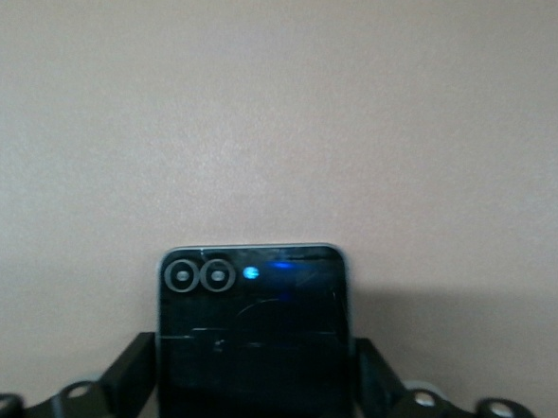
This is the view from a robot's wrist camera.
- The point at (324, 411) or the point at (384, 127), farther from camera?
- Looks like the point at (384, 127).
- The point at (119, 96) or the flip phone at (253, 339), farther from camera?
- My answer is the point at (119, 96).
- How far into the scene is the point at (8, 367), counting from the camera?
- 15.0cm, roughly.
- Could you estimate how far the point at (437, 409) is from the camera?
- Its depth is about 10.3cm.
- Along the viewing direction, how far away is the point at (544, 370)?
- 13.9cm or so.
